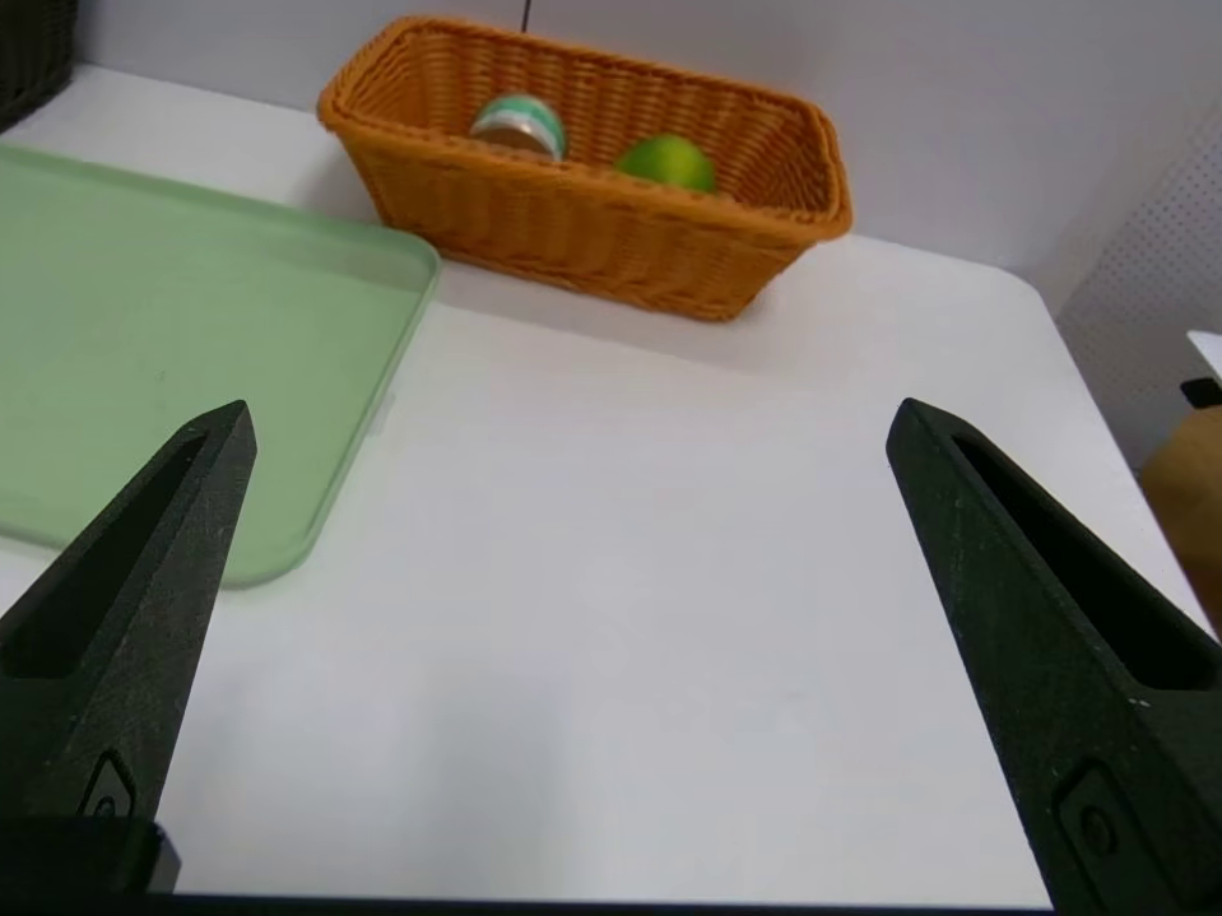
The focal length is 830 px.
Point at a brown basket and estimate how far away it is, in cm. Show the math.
Pixel: (669, 249)
Edges: (318, 112), (847, 229)
Size in pixels = √((847 − 318)² + (229 − 112)²) = 542 px
True size ≈ 28.0 cm
Depth = focal length × true size ÷ size in pixels = 830 × 28.0 ÷ 542 = 42.9 cm
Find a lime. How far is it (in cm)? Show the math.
Pixel: (663, 159)
Edges: (629, 150), (712, 168)
Size in pixels = √((712 − 629)² + (168 − 150)²) = 85 px
True size ≈ 5.1 cm
Depth = focal length × true size ÷ size in pixels = 830 × 5.1 ÷ 85 = 49.8 cm
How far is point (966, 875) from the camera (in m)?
0.280
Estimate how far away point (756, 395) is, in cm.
46.4
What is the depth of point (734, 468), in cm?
41.6
